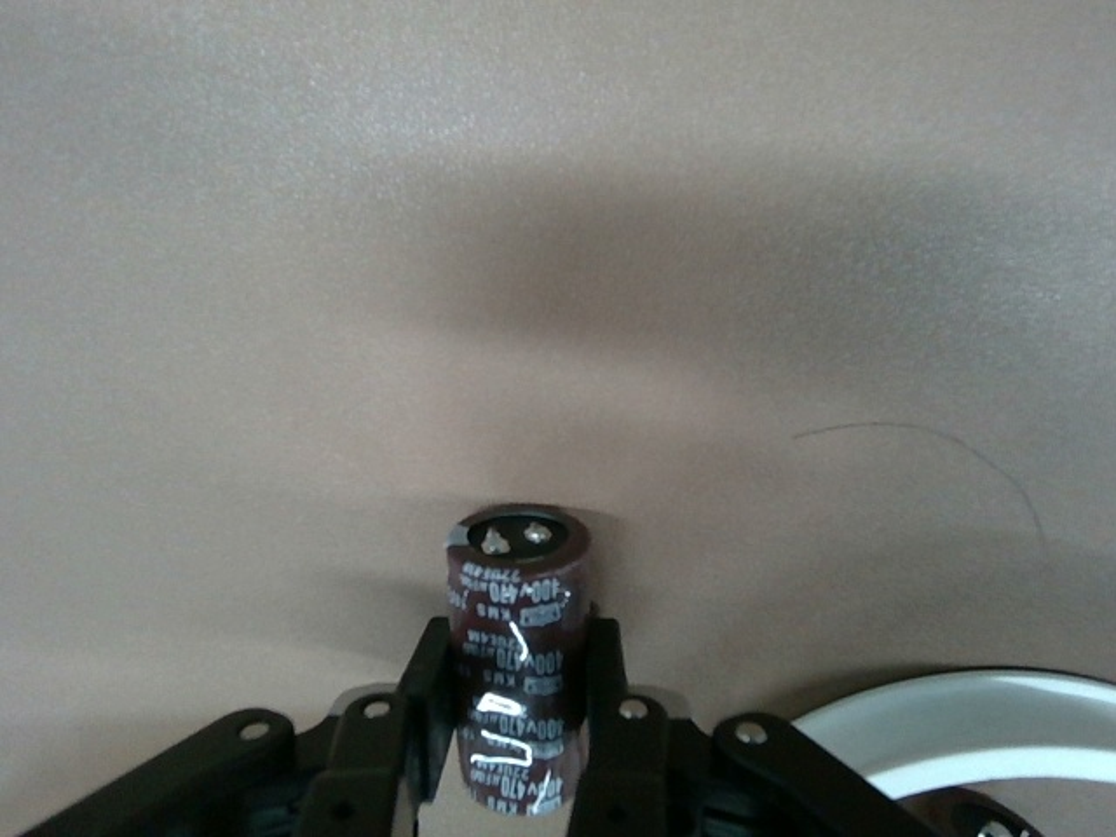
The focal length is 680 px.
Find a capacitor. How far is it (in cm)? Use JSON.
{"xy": [515, 649], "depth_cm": 13.4}
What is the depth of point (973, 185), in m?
0.13
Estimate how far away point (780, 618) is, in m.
0.16
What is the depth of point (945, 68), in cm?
12.2
